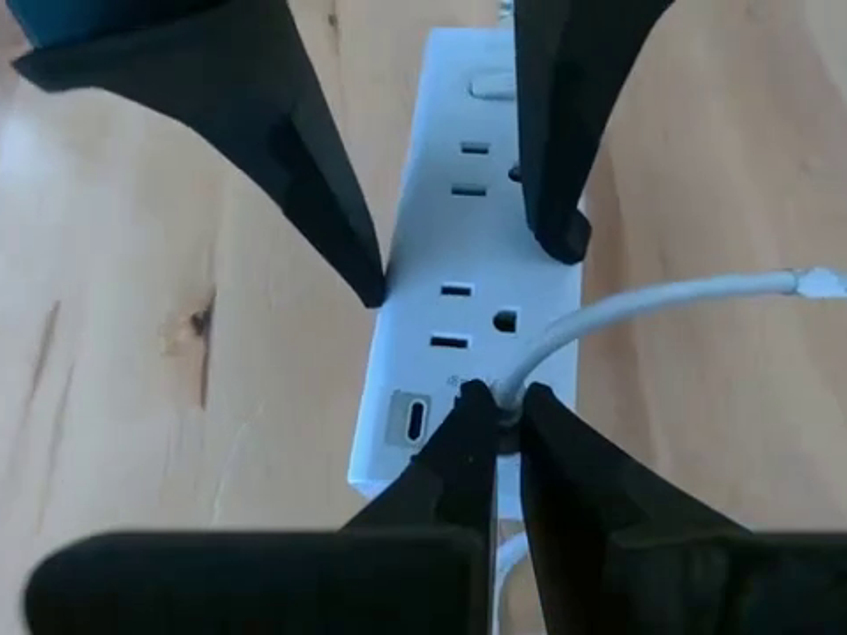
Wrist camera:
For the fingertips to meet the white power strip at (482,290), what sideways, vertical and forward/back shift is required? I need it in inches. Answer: Left by 0.2 inches / up by 0.7 inches / forward by 0.8 inches.
